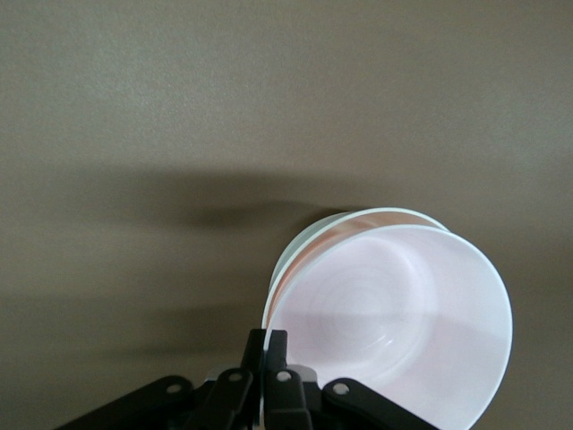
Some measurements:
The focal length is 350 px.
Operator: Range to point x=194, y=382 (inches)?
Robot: 8.4
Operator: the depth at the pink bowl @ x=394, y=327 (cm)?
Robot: 20.6
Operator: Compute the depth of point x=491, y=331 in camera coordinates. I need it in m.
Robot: 0.169
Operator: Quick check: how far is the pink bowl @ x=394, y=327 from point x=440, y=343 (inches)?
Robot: 1.0
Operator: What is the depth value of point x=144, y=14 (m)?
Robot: 0.168
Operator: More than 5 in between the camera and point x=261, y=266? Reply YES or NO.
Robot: YES
